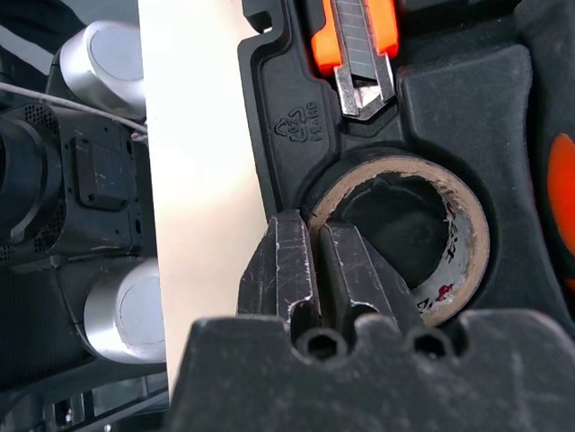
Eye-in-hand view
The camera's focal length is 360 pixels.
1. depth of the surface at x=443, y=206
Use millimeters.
107
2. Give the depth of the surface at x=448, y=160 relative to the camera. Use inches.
4
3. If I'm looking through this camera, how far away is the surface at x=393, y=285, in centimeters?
7
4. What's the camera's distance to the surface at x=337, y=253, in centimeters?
8
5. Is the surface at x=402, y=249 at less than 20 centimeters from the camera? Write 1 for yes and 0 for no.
1
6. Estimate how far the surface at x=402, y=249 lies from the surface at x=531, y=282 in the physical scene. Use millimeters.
34
